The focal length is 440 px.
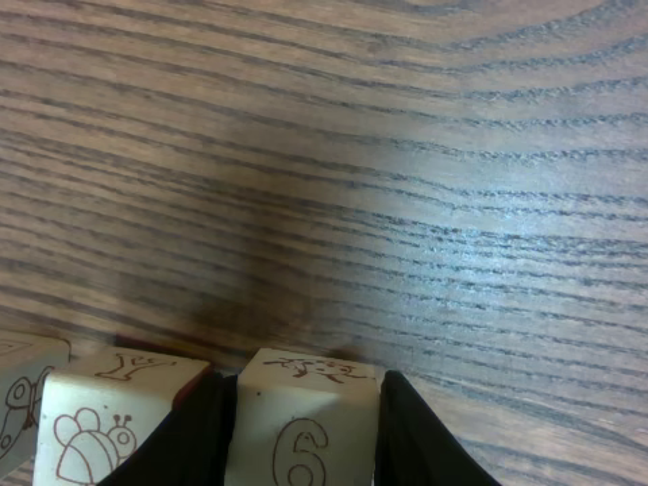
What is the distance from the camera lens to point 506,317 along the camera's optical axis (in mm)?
118

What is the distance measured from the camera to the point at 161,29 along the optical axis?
123mm

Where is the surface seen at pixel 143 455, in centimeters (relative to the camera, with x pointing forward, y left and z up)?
(5.9, 2.5, -3.0)

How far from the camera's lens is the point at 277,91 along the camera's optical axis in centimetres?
12.1

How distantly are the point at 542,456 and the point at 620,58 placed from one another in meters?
0.104

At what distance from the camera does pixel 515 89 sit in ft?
0.388

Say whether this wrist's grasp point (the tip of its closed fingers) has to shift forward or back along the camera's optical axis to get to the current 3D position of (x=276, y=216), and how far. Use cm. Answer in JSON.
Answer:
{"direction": "forward", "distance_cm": 2.6}

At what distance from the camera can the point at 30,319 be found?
12.4 centimetres

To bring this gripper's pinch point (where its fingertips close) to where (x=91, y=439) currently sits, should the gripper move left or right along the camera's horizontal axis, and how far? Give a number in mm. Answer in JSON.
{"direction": "left", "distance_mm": 42}

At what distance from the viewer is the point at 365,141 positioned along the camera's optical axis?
12.0cm

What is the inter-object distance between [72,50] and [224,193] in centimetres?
6.4

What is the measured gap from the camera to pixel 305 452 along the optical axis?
86 millimetres

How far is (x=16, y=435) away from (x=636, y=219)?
16.6cm

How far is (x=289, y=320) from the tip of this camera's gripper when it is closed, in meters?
0.028

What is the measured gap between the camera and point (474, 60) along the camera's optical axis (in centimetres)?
11.9

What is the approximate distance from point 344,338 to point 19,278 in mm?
98

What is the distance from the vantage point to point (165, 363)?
0.368 feet

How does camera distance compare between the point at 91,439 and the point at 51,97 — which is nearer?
the point at 91,439

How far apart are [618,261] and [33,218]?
6.38 inches

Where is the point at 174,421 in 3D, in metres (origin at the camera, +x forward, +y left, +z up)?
(0.069, 0.024, -0.029)

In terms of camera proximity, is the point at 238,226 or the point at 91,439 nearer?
the point at 91,439

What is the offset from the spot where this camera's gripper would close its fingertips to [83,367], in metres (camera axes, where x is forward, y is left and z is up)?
(0.004, 0.048, 0.004)

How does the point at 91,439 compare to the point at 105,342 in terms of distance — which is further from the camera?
the point at 105,342

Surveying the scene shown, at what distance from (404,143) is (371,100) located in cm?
1.5

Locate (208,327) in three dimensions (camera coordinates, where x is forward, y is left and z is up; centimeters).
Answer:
(12.1, 3.3, -2.4)
